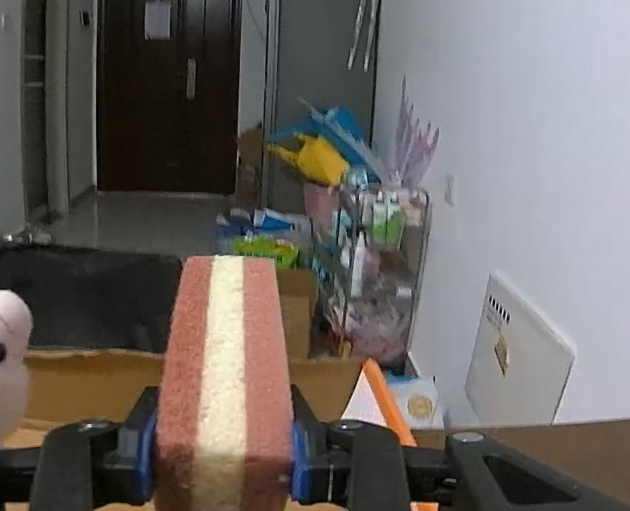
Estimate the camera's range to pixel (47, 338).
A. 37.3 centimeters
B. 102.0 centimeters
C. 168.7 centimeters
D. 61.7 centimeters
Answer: B.
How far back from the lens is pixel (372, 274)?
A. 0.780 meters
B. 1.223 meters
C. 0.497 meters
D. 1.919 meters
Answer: D.
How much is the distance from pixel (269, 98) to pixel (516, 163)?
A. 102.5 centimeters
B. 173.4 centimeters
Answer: B.
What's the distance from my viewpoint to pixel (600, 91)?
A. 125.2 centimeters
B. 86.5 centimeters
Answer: B.
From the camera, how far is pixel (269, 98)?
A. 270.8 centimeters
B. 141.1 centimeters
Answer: A.
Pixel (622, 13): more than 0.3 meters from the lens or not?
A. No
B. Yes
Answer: B.
